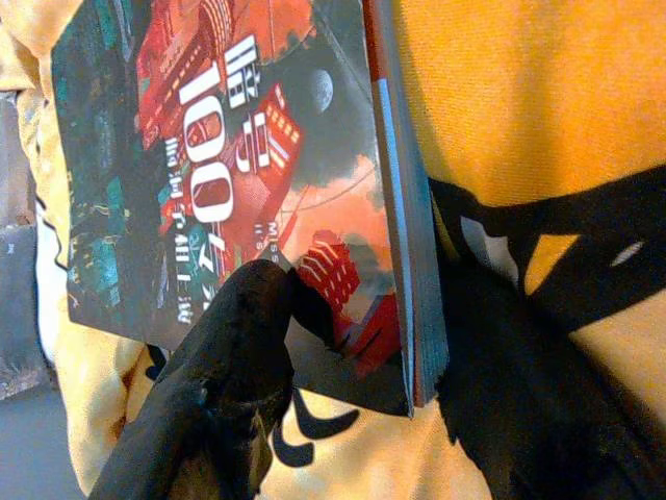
**If I'm looking through this camera, how far away is the surface at x=416, y=315? Write numbers in words.**
eighty-three millimetres

**The surface at x=554, y=20 is less than 90 millimetres from camera, true?**
yes

**Depth estimate for the surface at x=290, y=127, please. Write numbers in words.**
ninety-nine millimetres

**What's the camera's distance to the surface at x=360, y=30? Write numbers in words.**
eighty millimetres

**Where along the depth axis is the surface at x=342, y=83, counting from the camera? Write numbers in words.**
eighty-five millimetres

**When you look at this photo, can you tell me which of the two, the surface at x=171, y=44 or the surface at x=374, y=31, is positioned farther away from the camera that took it?**
the surface at x=171, y=44

**Say how far the surface at x=290, y=127 is from the surface at x=342, y=83. Write numbers in words.**
nineteen millimetres

